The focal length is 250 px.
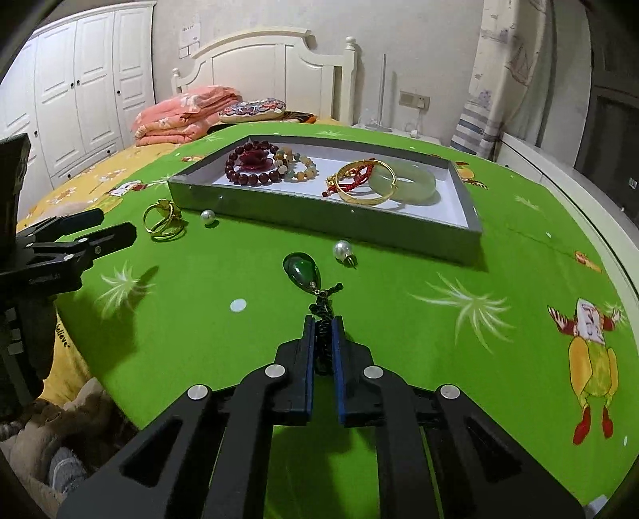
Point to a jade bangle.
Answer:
[403,182]

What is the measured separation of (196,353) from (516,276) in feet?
0.79

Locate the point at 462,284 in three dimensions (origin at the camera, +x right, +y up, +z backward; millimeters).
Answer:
(99, -15, -153)

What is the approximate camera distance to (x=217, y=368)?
0.11 meters

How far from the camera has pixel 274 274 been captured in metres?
0.16

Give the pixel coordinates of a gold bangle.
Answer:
(366, 182)

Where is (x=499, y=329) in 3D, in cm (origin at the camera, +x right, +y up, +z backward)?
(11.5, -4.2, -12.4)

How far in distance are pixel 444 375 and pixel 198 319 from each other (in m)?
0.14

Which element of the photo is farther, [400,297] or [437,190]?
[437,190]

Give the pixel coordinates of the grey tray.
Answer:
(320,216)

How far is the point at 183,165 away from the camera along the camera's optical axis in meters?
0.33

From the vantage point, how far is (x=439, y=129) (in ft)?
3.72

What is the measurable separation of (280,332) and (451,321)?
10.1 cm

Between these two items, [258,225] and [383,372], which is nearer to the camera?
[383,372]

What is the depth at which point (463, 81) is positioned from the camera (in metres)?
0.89

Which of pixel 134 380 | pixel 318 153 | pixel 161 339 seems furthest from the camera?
pixel 318 153

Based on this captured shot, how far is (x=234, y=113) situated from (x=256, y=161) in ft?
3.36

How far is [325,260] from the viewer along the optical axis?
0.17 metres

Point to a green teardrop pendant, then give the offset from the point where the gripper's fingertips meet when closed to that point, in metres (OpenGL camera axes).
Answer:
(302, 272), offset (-0.013, 0.031, -0.025)

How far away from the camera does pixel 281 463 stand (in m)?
0.08

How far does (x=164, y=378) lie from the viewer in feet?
0.33

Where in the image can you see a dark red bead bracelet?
[254, 164]
